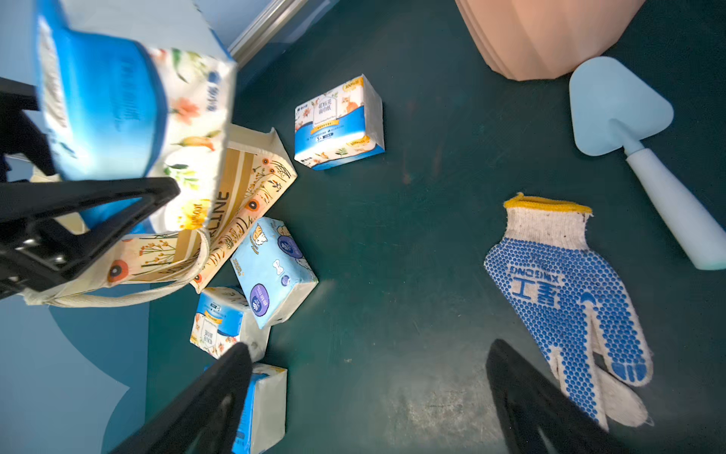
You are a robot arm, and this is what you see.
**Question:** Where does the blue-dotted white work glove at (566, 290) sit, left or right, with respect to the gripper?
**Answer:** Right.

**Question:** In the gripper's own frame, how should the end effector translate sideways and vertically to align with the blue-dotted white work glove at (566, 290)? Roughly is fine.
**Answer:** 20 cm right, 8 cm down.

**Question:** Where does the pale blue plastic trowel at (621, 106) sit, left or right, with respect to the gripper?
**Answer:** Right.

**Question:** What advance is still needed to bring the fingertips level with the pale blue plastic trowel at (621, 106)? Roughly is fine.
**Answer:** Around 21 cm.

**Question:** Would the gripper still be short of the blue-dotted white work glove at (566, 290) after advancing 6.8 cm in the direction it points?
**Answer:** Yes.

